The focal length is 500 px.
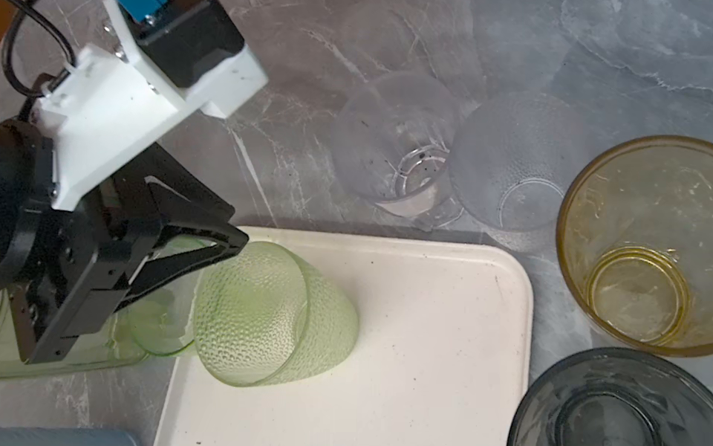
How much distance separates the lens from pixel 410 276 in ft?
1.208

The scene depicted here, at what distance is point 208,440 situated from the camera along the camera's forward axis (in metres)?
0.400

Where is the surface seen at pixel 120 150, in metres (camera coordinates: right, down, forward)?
(-0.086, -0.026, 0.196)

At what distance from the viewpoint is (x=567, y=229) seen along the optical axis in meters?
0.202

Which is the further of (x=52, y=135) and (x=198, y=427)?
(x=198, y=427)

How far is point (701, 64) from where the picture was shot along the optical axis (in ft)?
1.062

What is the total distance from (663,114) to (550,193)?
9.4cm

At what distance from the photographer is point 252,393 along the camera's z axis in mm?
395

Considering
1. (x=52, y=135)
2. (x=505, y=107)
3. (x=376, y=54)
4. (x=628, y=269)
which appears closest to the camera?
(x=52, y=135)

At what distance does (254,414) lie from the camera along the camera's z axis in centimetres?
39.0

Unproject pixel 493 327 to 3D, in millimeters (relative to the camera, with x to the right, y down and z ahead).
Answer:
(94, 65, 333)

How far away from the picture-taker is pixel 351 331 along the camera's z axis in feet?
1.152

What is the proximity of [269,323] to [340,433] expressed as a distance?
0.114 meters

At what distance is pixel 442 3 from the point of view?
42.7 cm

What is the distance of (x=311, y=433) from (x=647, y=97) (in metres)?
0.328

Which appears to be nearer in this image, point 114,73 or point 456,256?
point 114,73

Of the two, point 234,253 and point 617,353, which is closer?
point 617,353

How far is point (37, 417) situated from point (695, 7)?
624 millimetres

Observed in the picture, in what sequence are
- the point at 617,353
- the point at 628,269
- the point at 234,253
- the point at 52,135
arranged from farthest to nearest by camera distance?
the point at 628,269 > the point at 234,253 > the point at 52,135 > the point at 617,353

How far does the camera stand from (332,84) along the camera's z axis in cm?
45.1

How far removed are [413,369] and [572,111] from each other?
0.210 m

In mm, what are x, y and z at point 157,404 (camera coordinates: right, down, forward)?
(-157, 136, 432)

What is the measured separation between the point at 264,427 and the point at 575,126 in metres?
0.307
